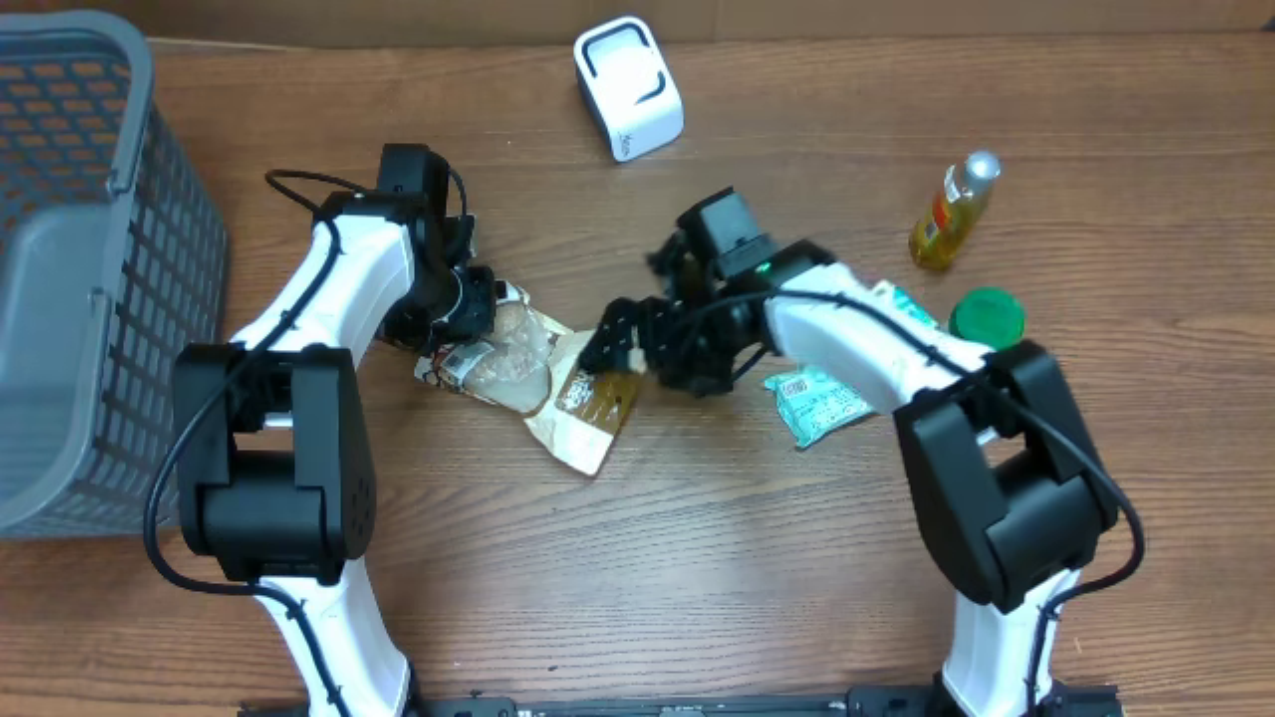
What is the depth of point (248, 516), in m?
0.499
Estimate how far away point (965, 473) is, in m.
0.486
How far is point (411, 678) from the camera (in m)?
0.700
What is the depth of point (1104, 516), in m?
0.505
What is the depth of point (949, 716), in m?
0.699
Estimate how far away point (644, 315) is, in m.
0.810
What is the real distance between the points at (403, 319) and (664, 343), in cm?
24.6
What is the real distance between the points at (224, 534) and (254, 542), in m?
0.016
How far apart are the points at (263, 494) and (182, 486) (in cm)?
4.4
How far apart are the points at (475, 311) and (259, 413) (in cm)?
32.5
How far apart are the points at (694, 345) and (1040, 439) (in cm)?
32.9
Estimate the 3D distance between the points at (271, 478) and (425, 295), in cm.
29.1
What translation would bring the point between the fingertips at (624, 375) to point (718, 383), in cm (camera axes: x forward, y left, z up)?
-4.9, -8.8, -0.7
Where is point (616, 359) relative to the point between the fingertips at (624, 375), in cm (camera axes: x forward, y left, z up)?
-10.1, 0.6, 1.6
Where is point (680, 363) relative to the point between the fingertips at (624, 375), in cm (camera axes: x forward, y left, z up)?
-8.9, -5.1, 1.2
